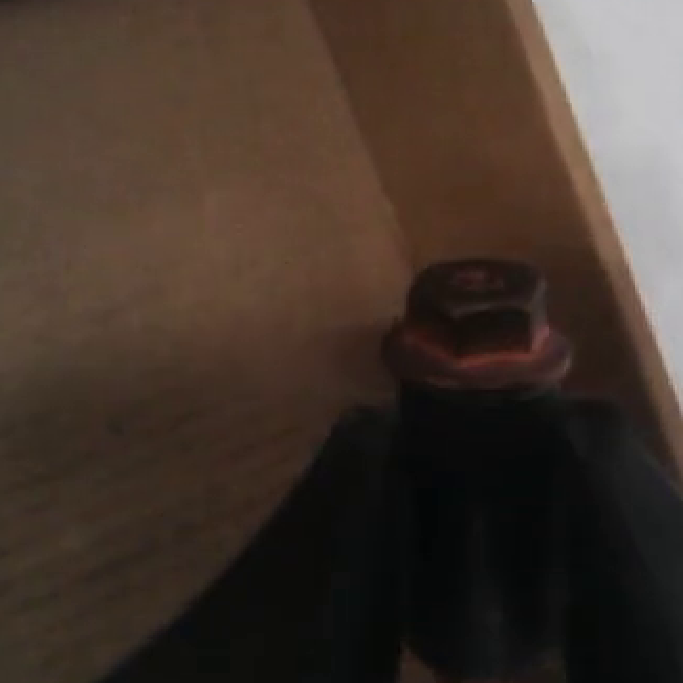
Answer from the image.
In the picture, would the cardboard box at (x=174, y=57) be moved right or left to get to the bolt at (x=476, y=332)? right
Starting from the bolt, which way in the image do you go to reach the cardboard box at (x=174, y=57): up or down? up
If someone dragged the cardboard box at (x=174, y=57) to the bolt, would that drag bring the object closer to the camera or farther from it? closer
If the fingers spread to 3 centimetres, is the bolt too wide for them? Write 1 for yes and 0 for no. 0
